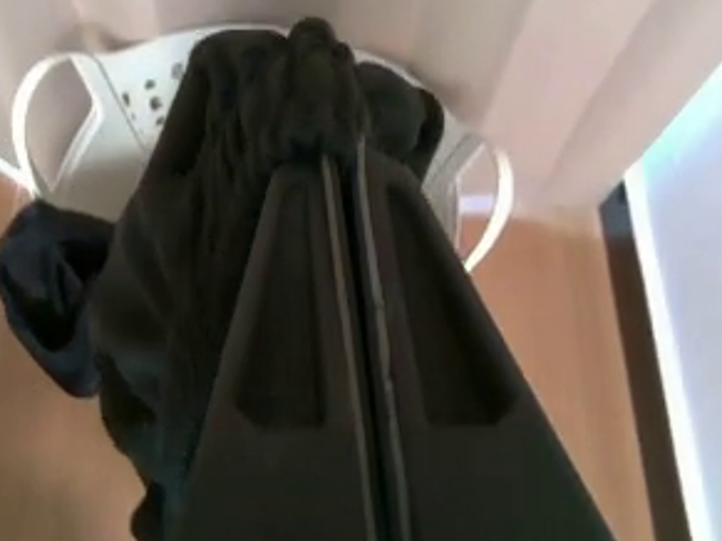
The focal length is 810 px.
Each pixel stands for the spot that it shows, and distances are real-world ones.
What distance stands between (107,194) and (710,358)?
2.228ft

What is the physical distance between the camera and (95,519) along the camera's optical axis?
93.8 centimetres

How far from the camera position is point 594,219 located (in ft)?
3.827

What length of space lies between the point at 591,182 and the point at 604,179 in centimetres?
1.7

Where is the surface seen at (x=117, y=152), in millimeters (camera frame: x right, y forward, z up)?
(-272, 878, 132)

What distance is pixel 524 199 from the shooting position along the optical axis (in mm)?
1162

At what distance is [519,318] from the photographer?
3.609 ft

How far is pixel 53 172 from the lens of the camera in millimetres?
766

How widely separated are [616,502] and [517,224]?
377 millimetres

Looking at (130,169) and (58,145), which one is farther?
(130,169)

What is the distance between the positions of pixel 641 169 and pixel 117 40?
668 millimetres

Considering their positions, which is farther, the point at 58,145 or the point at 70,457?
the point at 70,457

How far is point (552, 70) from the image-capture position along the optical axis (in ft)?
2.884

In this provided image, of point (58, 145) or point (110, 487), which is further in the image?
point (110, 487)

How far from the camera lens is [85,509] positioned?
3.089 ft

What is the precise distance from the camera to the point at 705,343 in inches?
36.34

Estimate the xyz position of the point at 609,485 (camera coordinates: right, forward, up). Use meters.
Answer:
(0.298, 1.033, -0.258)

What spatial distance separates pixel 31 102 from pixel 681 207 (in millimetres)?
724

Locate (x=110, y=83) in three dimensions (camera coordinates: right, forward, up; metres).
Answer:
(-0.261, 0.810, 0.195)

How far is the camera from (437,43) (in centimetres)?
85.2

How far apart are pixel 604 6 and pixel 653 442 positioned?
1.745 ft
